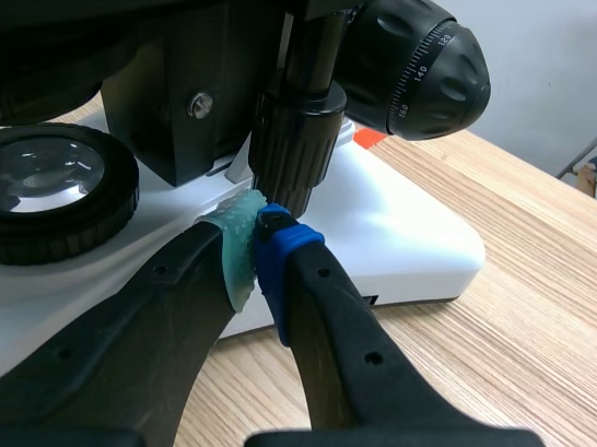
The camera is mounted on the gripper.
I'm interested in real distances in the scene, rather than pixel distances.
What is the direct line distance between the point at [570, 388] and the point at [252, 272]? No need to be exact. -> 20 cm.
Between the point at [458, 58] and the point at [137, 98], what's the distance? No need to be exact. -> 11 cm.
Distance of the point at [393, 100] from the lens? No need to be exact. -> 16 cm.
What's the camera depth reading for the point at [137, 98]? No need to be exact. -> 14 cm.
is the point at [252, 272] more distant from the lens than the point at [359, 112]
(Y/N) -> N.
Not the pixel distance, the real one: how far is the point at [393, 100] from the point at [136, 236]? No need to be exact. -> 11 cm.
